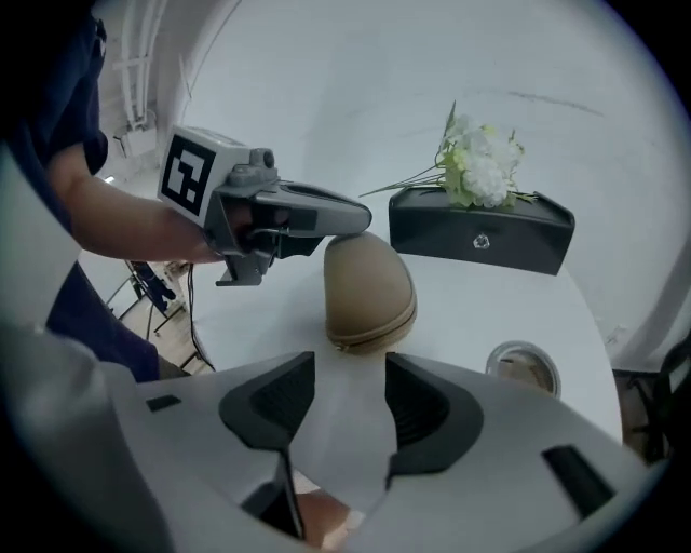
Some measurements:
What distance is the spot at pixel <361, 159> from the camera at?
487 mm.
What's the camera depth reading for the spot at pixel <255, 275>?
163 mm.
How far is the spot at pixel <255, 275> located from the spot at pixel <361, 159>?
530 mm.
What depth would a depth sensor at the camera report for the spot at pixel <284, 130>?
544 mm.
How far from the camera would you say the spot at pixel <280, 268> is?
321 mm.
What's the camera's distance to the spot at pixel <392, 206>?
208 mm.
